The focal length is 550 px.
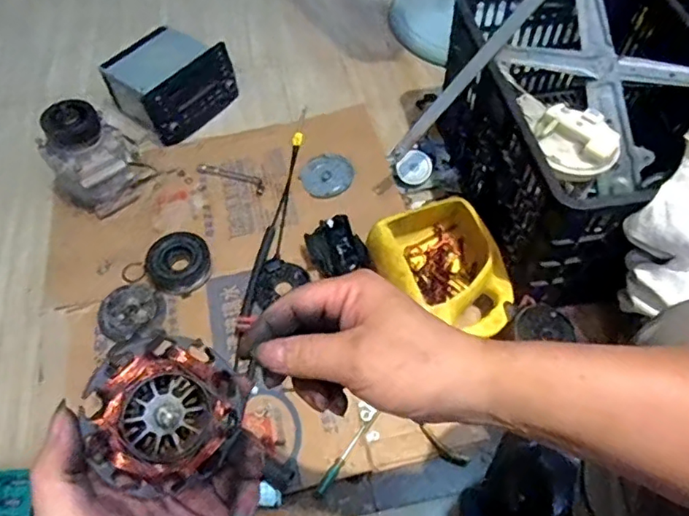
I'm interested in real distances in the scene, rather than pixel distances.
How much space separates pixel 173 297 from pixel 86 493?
69.4 centimetres

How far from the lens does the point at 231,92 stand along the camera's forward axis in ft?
3.896

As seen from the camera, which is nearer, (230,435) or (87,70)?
(230,435)

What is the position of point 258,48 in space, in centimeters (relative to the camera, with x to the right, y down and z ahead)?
(-20.2, -49.5, 130.5)

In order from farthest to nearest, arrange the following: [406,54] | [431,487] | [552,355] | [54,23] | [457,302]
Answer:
[54,23] > [406,54] > [457,302] > [431,487] > [552,355]

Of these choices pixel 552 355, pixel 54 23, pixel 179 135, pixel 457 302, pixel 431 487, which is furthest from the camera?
pixel 54 23

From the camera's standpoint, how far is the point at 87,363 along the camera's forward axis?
33.94 inches

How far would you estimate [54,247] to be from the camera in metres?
1.009

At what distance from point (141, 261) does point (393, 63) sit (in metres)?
0.727

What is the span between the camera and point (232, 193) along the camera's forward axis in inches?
41.28

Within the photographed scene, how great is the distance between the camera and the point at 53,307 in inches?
36.63

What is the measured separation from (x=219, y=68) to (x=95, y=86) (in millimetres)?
361

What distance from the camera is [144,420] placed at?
0.916 ft

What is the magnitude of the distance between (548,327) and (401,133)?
0.513 m

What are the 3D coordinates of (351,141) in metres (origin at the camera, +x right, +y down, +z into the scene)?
(0.014, -0.231, 1.096)

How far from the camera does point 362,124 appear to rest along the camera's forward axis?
112.0 cm

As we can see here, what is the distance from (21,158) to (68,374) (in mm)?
524

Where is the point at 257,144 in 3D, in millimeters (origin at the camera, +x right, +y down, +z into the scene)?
(-176, -229, 1117)

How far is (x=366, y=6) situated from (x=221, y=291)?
84.1 cm

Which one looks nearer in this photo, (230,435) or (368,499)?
(230,435)

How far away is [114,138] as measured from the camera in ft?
3.250

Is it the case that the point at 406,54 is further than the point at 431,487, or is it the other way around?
the point at 406,54

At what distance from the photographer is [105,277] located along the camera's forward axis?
95.2cm
